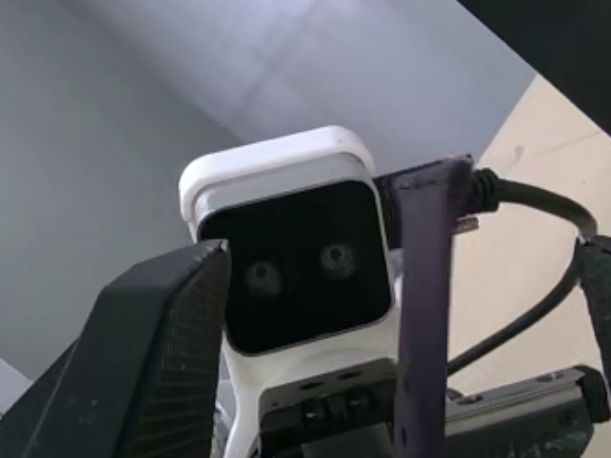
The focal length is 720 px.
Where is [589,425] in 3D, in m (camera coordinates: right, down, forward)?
(0.063, 0.043, 0.160)

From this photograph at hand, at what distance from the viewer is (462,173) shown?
9.1 centimetres

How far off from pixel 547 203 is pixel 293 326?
8.3cm

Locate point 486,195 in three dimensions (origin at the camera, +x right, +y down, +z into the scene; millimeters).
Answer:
(45, -8, 178)

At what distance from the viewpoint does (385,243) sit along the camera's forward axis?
0.169m

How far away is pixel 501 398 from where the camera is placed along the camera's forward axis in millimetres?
171

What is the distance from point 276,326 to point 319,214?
29 mm

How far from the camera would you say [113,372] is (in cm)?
6.7

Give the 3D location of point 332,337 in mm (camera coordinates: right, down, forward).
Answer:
(6, 26, 173)

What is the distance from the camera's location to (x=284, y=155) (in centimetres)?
16.5

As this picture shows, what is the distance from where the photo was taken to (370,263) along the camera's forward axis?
0.554 feet

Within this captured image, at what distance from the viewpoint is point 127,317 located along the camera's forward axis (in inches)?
2.91

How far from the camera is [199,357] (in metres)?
0.083

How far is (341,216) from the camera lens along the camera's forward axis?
0.165 m
